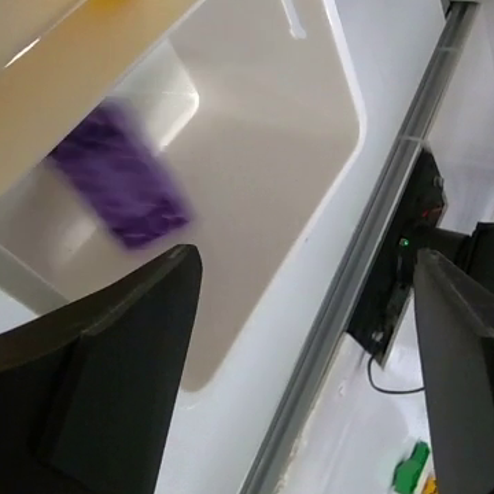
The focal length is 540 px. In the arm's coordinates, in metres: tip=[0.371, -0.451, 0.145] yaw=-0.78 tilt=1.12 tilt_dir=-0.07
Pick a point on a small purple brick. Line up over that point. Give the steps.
Small purple brick: at (103, 157)
Going straight down, the gripper lands at: (46, 197)
Gap right in the image: about 0.009 m
Gap up in the image: about 0.018 m
Image right, in the arm's axes = (cos(yaw), sin(yaw)) = (cos(-0.78), sin(-0.78)) = (0.711, -0.703)
Image up, in the arm's axes = (-sin(yaw), cos(yaw)) = (0.703, 0.711)
Move = gap right * image right + gap up * image up = 0.009 * (0.711, -0.703) + 0.018 * (0.703, 0.711) = (0.019, 0.006) m
Target = tip + move = (0.371, -0.451) + (0.019, 0.006) = (0.390, -0.445) m
Length of the move = sqrt(0.019^2 + 0.006^2) = 0.01992 m
Already lined up (within 0.02 m)? 0.01992 < 0.02, so yes
